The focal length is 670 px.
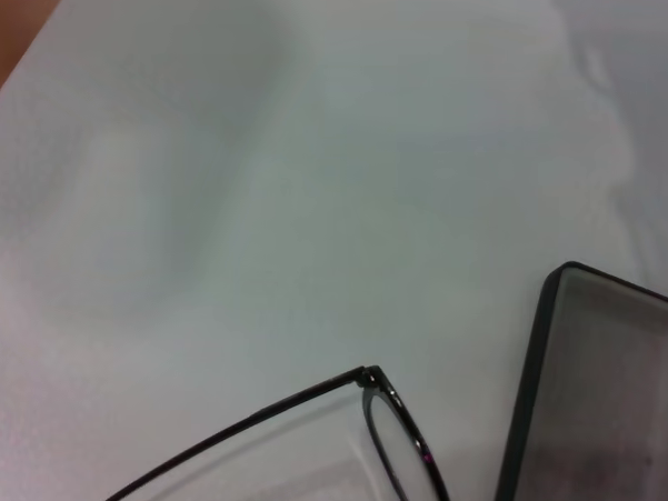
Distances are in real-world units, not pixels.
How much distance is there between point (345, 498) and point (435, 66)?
0.207 m

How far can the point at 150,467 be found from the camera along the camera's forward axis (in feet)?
0.835

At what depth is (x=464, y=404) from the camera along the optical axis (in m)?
0.286

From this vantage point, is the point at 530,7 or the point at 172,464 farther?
the point at 530,7

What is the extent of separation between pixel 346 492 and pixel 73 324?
0.125m

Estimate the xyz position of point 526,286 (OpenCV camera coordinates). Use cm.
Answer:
(8.8, 1.6, 30.9)

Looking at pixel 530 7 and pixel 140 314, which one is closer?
pixel 140 314

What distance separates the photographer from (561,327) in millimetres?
296

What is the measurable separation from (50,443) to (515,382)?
0.189 meters

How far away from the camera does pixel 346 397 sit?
277 mm

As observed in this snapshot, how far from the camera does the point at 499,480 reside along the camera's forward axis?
277 mm

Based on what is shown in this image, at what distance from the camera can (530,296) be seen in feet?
1.011

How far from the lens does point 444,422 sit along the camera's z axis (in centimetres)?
28.2

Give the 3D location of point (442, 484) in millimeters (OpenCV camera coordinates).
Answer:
(44, 94, 272)

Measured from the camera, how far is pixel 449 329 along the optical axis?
295 millimetres

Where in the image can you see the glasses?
(369, 374)

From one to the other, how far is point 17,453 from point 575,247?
0.828 ft
